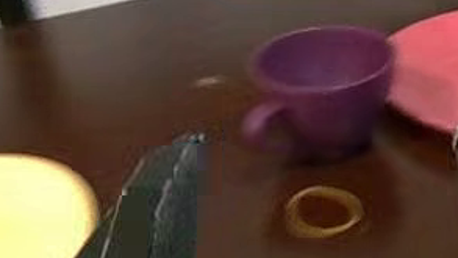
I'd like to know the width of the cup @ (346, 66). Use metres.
About 0.074 m.

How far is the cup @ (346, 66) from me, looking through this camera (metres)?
About 0.408 m.

